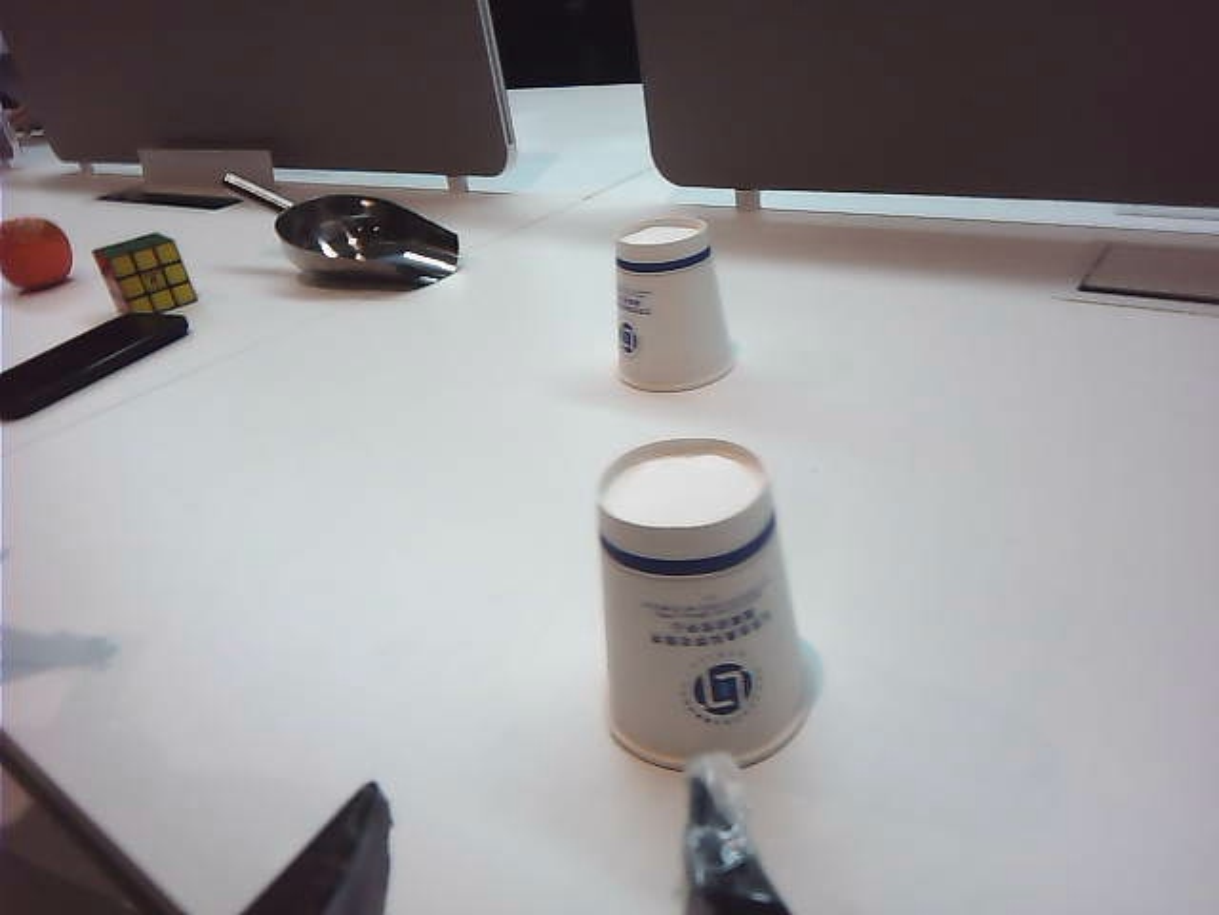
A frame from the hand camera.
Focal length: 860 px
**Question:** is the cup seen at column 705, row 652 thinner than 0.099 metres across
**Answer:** yes

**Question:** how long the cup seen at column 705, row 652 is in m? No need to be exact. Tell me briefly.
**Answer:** Roughly 0.10 metres.

